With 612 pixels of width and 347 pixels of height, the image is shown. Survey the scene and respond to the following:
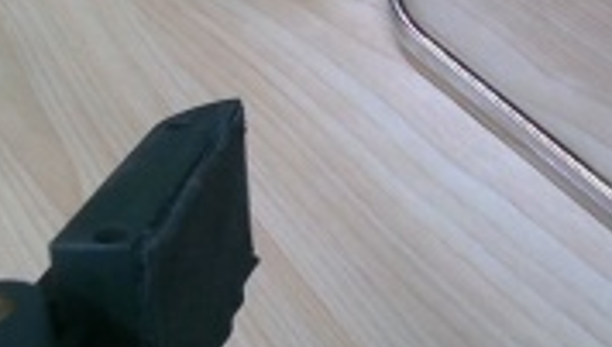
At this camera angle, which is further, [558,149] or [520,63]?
[520,63]

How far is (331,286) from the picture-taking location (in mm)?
208

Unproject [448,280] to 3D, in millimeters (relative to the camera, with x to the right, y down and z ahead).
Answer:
(39, 29, 203)

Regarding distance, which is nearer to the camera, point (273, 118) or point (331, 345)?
point (331, 345)

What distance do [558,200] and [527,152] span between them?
0.69 inches

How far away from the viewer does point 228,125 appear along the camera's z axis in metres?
0.093

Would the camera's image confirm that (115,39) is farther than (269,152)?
Yes

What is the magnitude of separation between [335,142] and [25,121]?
103 millimetres

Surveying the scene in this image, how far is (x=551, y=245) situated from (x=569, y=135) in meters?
0.036

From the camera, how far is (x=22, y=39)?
278 mm

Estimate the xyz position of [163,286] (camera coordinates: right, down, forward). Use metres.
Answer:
(-0.013, 0.010, 0.073)

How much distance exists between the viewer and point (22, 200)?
24.3 centimetres

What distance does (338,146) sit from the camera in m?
0.230

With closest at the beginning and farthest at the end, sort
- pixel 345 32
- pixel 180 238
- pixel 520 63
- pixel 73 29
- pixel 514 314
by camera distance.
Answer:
pixel 180 238, pixel 514 314, pixel 520 63, pixel 345 32, pixel 73 29

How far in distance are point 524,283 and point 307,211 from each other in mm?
65

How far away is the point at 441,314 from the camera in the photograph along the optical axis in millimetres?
198

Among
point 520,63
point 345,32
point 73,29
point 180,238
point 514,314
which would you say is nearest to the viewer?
point 180,238

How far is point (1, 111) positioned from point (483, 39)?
161mm

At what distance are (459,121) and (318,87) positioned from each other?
1.87 inches

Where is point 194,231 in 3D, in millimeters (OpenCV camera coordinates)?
(-11, 6, 80)

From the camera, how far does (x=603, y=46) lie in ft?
0.750

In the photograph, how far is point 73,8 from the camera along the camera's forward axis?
0.281 m

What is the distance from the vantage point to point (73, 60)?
0.879 feet
